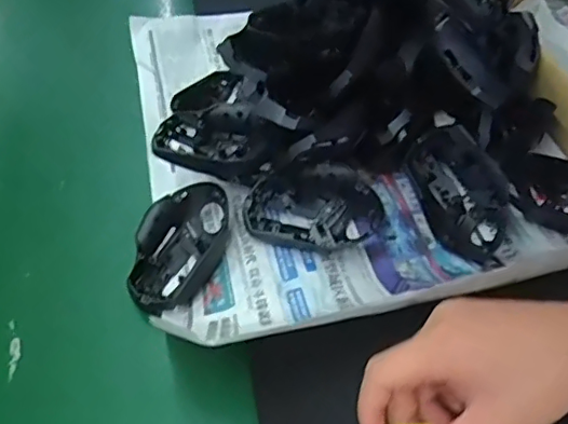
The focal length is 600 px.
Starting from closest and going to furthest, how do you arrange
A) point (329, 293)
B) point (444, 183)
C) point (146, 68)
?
point (329, 293) → point (444, 183) → point (146, 68)

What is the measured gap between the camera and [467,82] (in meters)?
0.50

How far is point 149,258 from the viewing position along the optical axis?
1.679 feet

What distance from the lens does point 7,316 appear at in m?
0.51

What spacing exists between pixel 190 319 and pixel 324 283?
109 mm

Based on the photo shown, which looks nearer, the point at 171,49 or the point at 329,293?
the point at 329,293

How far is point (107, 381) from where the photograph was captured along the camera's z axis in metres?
0.47

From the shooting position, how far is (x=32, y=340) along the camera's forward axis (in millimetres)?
498

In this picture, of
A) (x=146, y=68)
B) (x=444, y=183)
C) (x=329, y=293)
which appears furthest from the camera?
(x=146, y=68)

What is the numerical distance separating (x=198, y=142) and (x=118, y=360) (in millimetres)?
204

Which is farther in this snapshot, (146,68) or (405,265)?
(146,68)

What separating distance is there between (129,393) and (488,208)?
0.32 meters

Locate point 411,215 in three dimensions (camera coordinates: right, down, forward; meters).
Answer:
(0.113, 0.003, 0.528)

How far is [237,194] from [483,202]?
218 mm

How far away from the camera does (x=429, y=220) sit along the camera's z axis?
50.9 cm

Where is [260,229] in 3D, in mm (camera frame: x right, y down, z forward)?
(-20, 15, 516)

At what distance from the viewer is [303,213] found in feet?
1.74

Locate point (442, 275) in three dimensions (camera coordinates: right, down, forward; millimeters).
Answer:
(125, 51, 473)

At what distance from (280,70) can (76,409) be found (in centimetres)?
30.7

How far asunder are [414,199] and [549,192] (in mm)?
126

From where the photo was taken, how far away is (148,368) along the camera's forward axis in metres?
0.47

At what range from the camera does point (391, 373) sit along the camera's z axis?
1.068ft

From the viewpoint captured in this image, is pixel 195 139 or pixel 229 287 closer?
pixel 229 287
